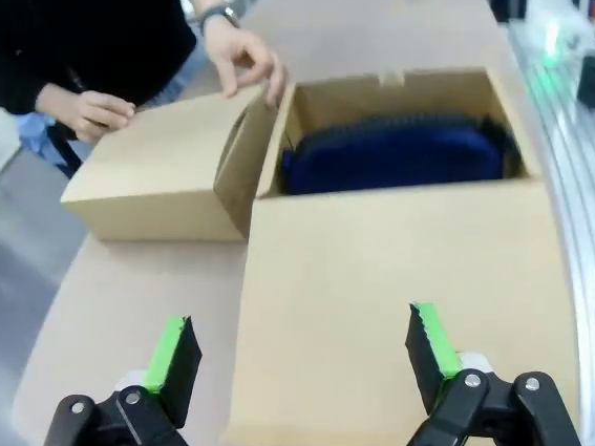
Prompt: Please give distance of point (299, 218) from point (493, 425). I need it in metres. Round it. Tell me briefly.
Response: approx 0.23 m

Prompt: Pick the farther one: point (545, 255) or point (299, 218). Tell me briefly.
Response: The more distant is point (299, 218).

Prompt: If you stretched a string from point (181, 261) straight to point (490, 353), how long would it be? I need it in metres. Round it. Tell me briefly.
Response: It's about 0.33 m.

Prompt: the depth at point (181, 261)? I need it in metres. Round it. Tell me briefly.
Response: Looks like 0.42 m.

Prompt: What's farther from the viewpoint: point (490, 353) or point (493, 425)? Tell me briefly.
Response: Point (490, 353) is further.

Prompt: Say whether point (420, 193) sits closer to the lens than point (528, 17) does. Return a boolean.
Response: True

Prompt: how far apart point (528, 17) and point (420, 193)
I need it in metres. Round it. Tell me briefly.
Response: approx 0.78 m

